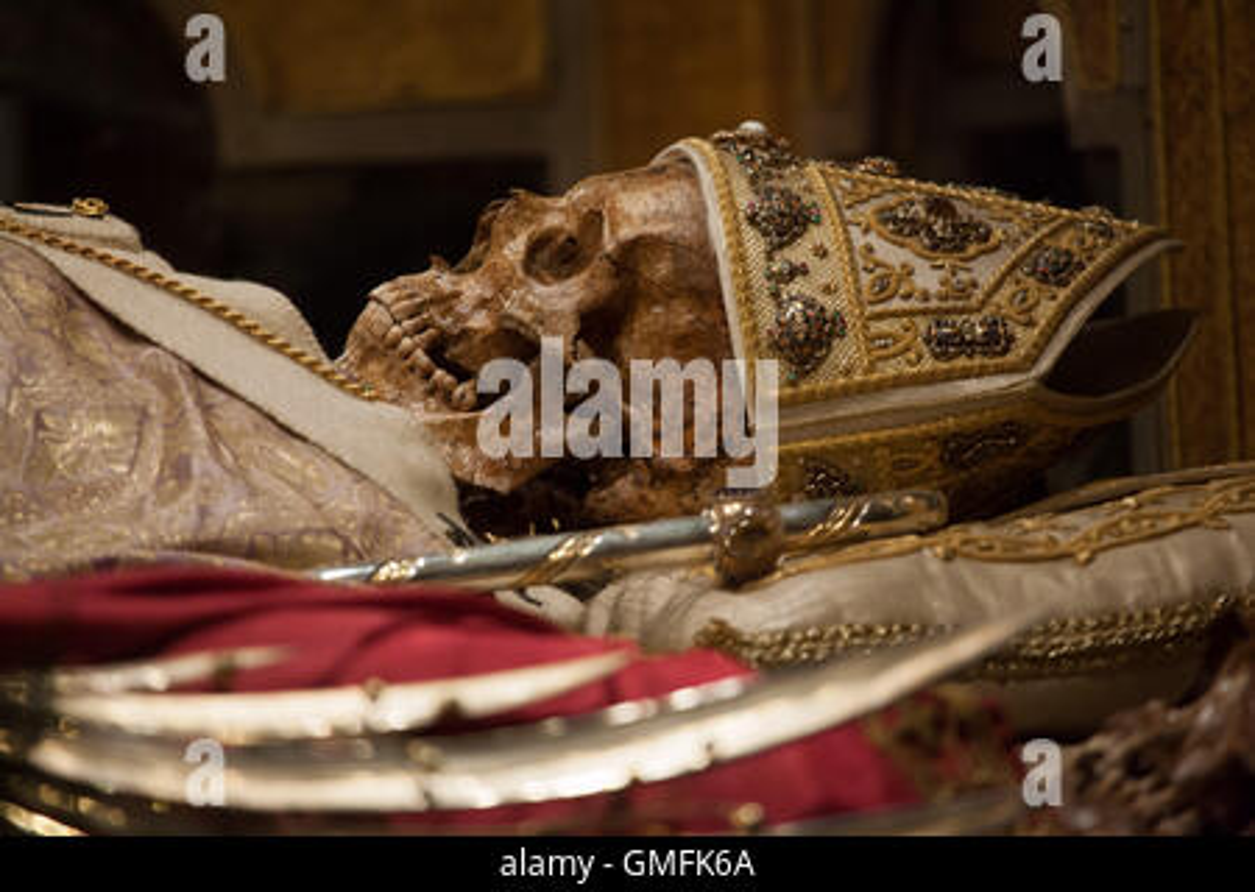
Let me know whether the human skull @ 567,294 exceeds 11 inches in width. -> No.
